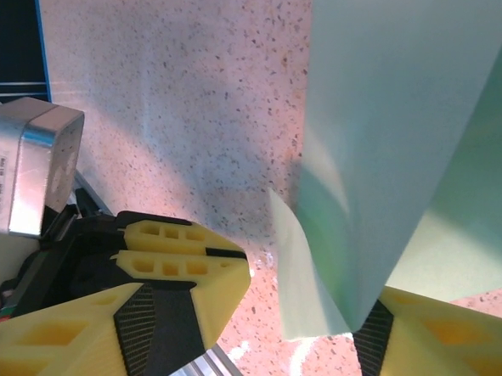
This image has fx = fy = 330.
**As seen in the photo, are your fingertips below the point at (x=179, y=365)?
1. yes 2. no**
2. no

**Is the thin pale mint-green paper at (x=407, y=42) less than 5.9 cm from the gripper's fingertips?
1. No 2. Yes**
1. No

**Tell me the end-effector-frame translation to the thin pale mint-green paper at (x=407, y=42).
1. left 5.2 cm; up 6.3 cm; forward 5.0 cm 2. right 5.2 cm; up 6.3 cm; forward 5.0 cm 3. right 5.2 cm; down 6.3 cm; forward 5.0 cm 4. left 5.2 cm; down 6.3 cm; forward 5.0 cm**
2. right 5.2 cm; up 6.3 cm; forward 5.0 cm

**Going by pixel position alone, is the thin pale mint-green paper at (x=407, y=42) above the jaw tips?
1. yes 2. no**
1. yes

